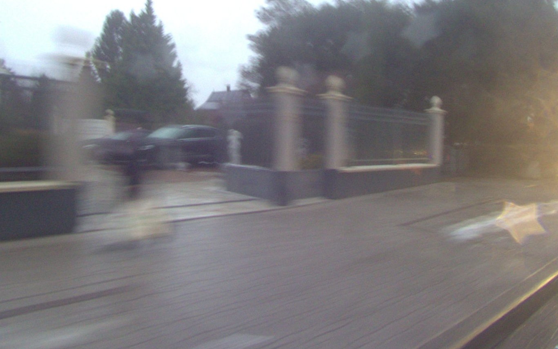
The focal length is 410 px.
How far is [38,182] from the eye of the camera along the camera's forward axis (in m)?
5.27

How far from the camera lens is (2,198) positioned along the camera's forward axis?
488 cm

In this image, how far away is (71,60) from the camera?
17.1ft

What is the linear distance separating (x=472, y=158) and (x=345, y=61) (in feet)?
21.7

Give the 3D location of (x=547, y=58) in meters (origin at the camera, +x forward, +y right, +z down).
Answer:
(16.35, 10.29, -4.33)

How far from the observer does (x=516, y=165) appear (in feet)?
55.7

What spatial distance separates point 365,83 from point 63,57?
899 cm

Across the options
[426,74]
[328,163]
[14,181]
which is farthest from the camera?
[426,74]

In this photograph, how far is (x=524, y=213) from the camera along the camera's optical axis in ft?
28.7

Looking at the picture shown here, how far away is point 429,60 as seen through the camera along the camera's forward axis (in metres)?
15.8

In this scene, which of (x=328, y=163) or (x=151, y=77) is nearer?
(x=328, y=163)

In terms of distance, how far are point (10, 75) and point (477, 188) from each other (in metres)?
11.8

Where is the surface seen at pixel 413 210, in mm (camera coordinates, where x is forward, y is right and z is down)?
(8561, 2694, 679)

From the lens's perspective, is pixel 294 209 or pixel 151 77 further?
pixel 151 77

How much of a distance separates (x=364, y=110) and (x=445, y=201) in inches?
148

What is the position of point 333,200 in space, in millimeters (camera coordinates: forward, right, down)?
(9224, 1195, 556)

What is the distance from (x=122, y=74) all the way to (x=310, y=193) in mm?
47303

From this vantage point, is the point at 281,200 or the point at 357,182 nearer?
the point at 281,200

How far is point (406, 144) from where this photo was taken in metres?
13.9

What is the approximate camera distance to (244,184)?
915cm

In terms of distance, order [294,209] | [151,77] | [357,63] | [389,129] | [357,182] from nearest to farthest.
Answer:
[294,209]
[357,182]
[357,63]
[389,129]
[151,77]

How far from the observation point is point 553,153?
16.3m

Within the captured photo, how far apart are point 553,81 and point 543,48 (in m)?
1.63
